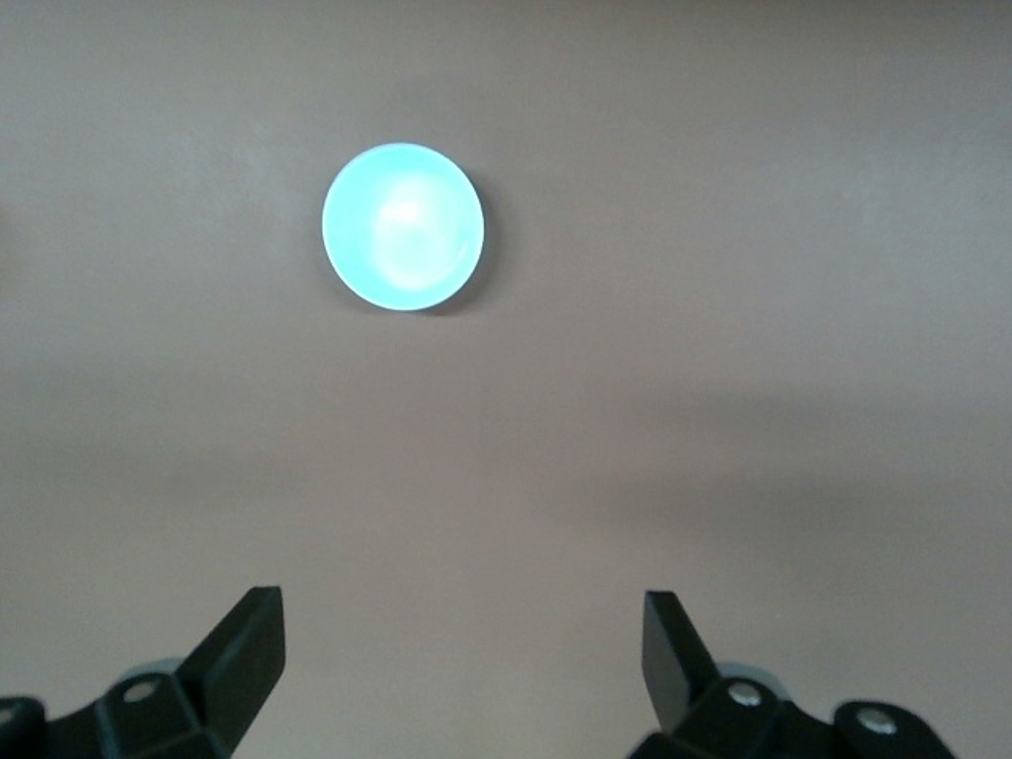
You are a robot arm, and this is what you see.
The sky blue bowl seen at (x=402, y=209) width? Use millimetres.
The sky blue bowl seen at (x=402, y=209) is approximately 121 millimetres in width.
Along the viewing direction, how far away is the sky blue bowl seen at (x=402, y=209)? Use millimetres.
The camera sees the sky blue bowl seen at (x=402, y=209) at a depth of 481 millimetres.
